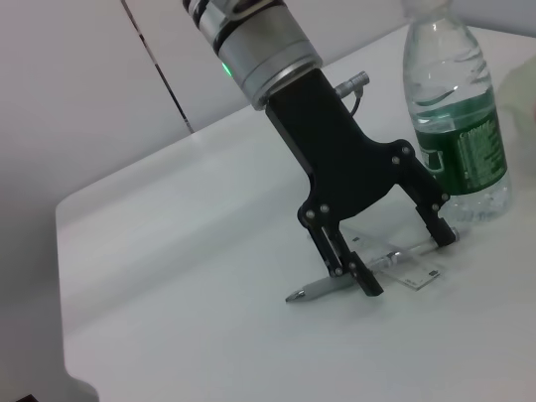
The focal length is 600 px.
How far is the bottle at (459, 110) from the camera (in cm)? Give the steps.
Physical size: about 5.8 cm
Endpoints: (410, 119), (495, 104)
Size in pixels = sqrt((495 - 410)^2 + (119 - 104)^2) = 86 px
Distance from the camera = focal length * physical size / size in pixels = 600 * 5.8 / 86 = 40.5 cm
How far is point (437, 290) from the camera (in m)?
0.416
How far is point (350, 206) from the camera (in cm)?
38.0
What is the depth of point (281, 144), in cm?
71.3
